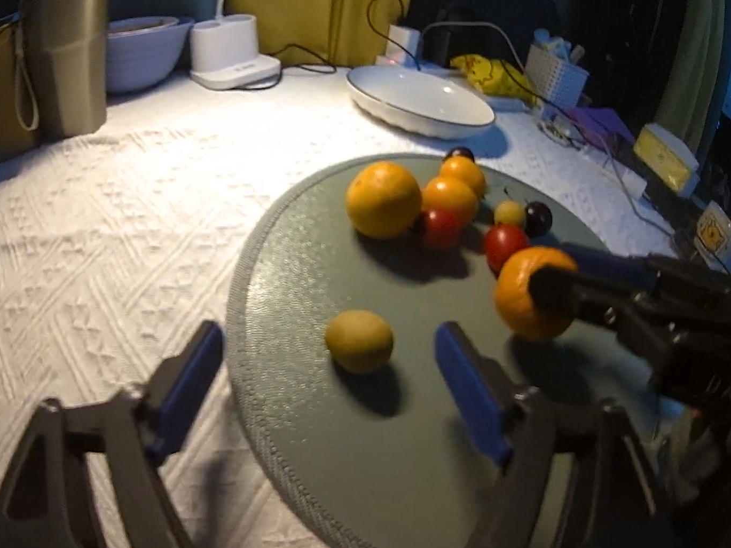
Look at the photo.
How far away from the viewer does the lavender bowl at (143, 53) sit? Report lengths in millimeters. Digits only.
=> 268
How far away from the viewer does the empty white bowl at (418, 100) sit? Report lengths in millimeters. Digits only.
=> 372
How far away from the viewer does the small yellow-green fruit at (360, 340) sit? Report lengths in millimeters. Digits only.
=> 119
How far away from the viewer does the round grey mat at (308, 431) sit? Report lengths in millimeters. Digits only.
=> 112
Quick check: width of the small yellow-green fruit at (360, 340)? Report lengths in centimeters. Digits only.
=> 2.6
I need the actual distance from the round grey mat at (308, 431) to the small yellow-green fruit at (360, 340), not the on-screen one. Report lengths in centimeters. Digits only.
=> 4.2
